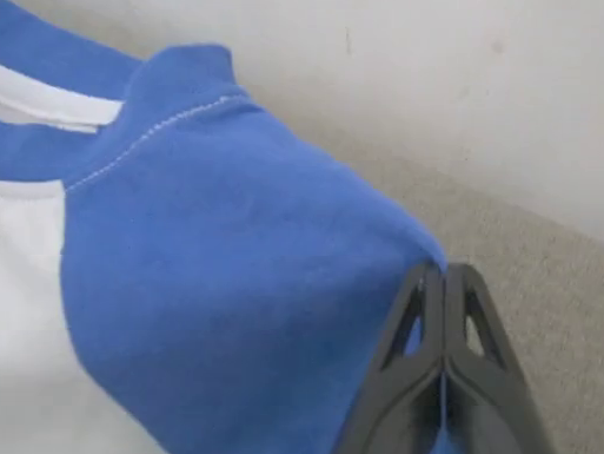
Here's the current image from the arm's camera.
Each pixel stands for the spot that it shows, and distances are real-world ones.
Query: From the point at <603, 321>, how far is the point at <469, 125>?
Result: 20.2 cm
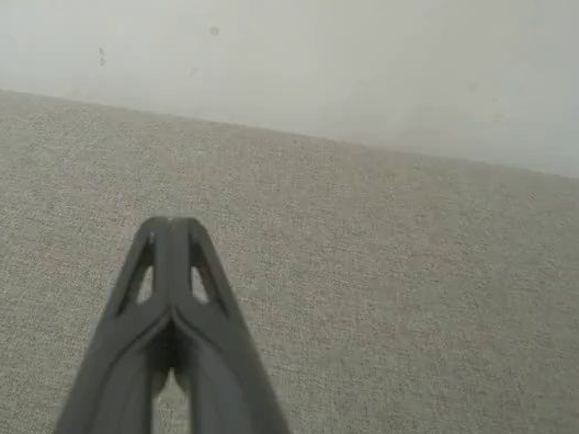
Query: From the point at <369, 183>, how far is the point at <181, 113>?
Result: 26.7 cm
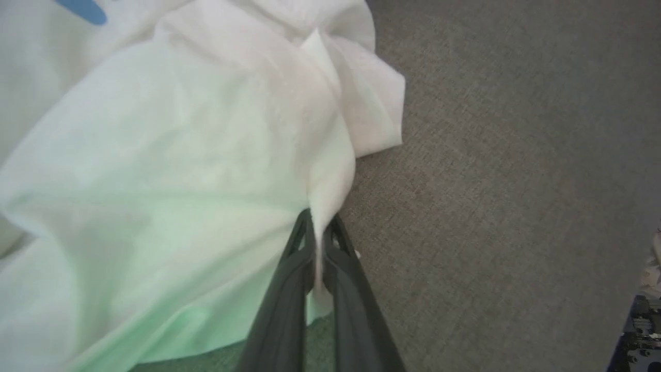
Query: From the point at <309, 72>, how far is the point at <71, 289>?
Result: 14.4 cm
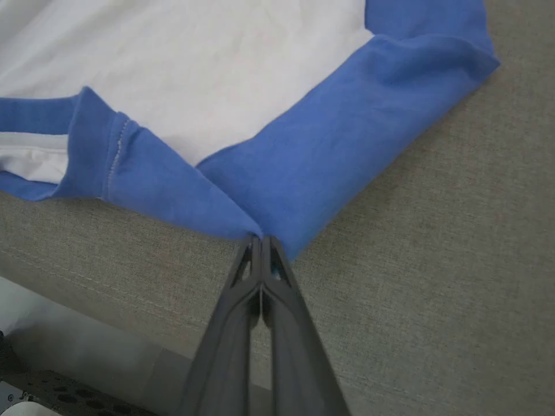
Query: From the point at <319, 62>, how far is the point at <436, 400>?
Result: 19.8 cm
